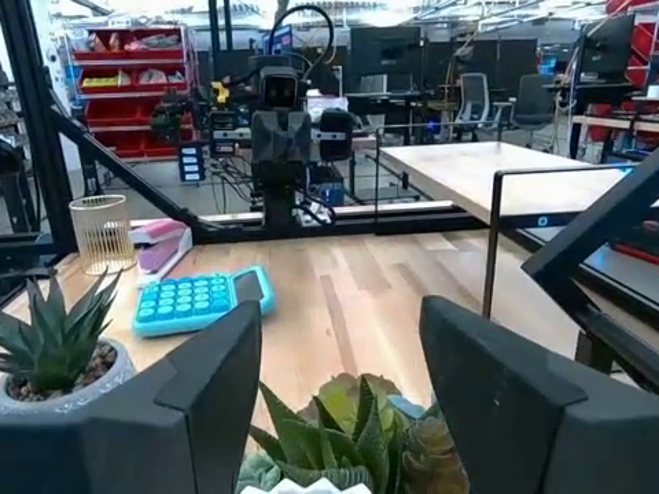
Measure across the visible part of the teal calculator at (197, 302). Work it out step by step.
Physical span ≈ 14.8 cm
Edges: (136, 311), (272, 292)
Span in pixels = √((272 - 136)² + (311 - 292)²) = 137 px
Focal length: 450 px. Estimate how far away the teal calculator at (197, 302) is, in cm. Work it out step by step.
Depth = focal length × physical span / span in pixels = 450 × 14.8 / 137 = 48.6 cm
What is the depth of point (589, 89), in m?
3.59
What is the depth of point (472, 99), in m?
4.31
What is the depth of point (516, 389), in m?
0.07
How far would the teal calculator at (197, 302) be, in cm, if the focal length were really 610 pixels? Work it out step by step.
Depth = focal length × physical span / span in pixels = 610 × 14.8 / 137 = 65.9 cm
